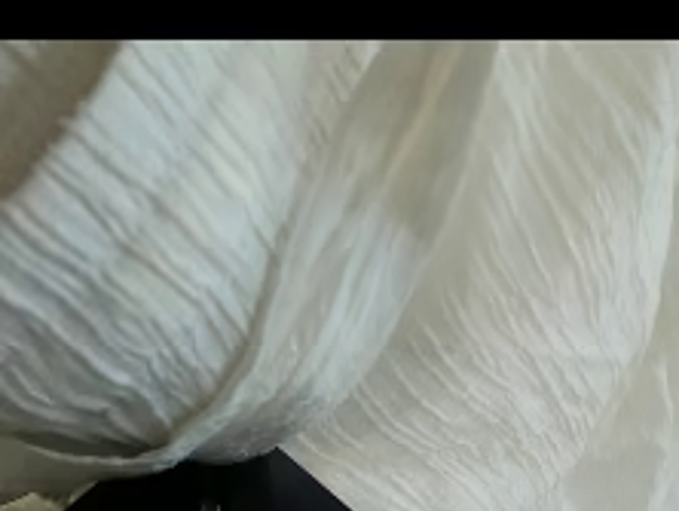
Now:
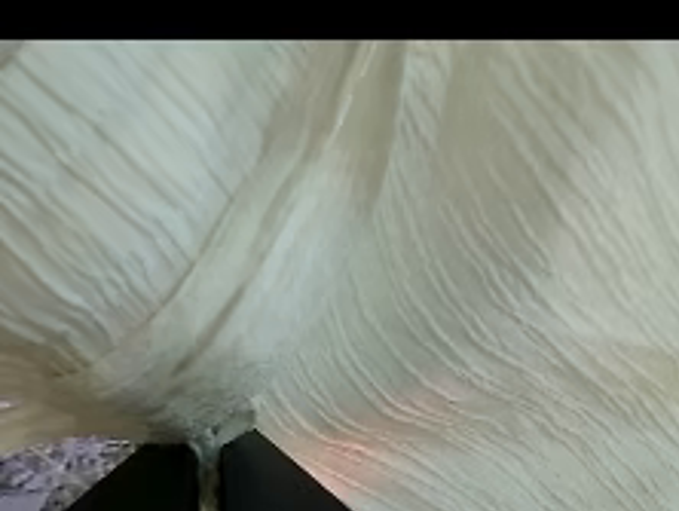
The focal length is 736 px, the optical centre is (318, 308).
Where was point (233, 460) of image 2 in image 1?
on the gripper
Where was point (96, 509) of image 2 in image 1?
on the gripper
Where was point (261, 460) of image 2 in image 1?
on the gripper
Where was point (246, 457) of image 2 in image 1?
on the gripper
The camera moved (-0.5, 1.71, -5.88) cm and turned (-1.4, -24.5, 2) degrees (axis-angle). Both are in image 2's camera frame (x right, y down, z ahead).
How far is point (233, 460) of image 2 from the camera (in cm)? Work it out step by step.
Match in image 1: it moves with the camera, so can't triangulate
Depth by eye ≈ 13.1 cm
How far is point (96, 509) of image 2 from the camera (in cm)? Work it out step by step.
Match in image 1: it moves with the camera, so can't triangulate
Depth by eye ≈ 11.0 cm
